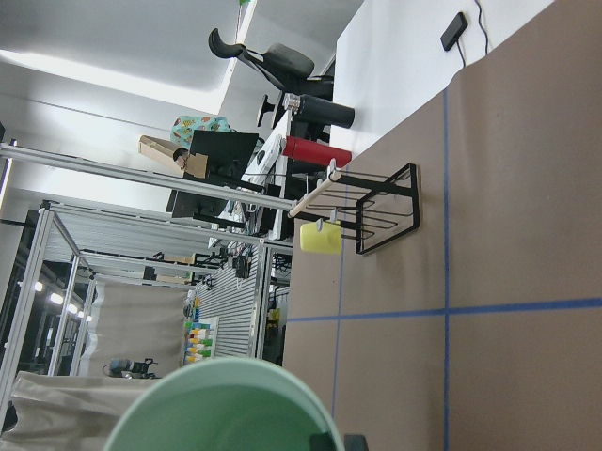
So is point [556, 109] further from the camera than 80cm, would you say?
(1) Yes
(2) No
(2) No
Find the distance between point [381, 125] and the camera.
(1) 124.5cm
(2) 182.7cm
(1) 124.5cm
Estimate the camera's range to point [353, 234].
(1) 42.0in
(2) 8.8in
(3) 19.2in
(1) 42.0in
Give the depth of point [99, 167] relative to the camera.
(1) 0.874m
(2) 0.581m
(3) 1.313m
(3) 1.313m
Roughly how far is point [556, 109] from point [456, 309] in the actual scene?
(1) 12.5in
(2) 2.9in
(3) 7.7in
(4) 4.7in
(1) 12.5in
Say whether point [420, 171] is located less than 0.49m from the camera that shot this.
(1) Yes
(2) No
(2) No
